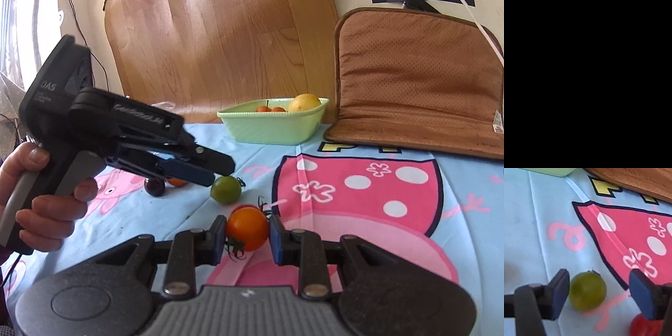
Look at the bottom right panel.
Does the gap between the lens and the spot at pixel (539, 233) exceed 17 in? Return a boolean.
false
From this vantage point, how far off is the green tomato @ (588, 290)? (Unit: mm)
roughly 164 mm
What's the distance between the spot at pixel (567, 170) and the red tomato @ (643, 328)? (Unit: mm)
roughly 192 mm
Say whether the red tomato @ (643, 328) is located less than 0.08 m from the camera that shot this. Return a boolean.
false
